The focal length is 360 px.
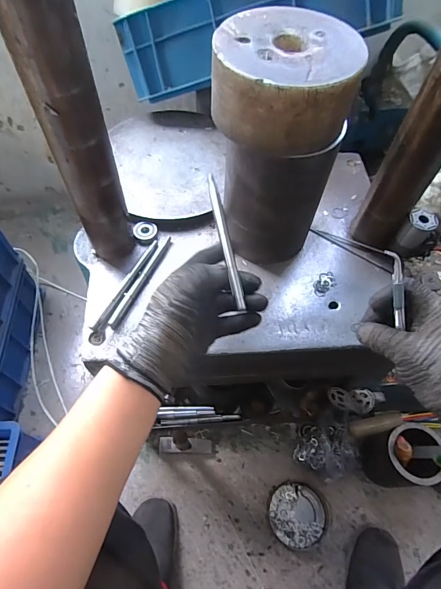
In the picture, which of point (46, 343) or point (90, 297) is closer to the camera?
point (90, 297)

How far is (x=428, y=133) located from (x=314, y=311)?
239mm

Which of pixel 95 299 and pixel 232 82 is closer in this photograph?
pixel 232 82

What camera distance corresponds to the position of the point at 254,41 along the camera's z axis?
1.201 feet

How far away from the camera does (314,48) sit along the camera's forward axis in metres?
0.363

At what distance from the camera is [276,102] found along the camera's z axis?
0.340 m

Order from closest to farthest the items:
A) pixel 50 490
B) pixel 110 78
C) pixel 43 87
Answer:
pixel 50 490 < pixel 43 87 < pixel 110 78

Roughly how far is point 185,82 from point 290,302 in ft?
1.377

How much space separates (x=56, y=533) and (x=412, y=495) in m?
0.789

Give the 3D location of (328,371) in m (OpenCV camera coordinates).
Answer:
(0.222, 0.159, 0.737)

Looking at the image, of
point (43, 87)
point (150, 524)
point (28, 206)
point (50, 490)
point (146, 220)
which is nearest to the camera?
point (50, 490)

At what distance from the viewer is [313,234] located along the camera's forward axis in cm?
57.3

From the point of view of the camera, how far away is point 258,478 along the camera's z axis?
0.777 meters

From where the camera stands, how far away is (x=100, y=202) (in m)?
0.450

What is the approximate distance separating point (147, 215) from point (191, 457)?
542 millimetres

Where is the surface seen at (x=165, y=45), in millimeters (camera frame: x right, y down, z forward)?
(-89, -398, 605)

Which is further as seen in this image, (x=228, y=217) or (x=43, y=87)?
(x=228, y=217)

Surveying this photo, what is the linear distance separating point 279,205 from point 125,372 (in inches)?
10.84

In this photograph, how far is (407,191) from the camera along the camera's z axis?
1.570ft

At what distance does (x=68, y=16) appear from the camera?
11.98 inches

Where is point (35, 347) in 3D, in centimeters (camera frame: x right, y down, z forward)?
(-47.6, 13.8, 90.8)

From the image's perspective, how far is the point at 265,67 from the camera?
1.120 feet

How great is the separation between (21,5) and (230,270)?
270 millimetres
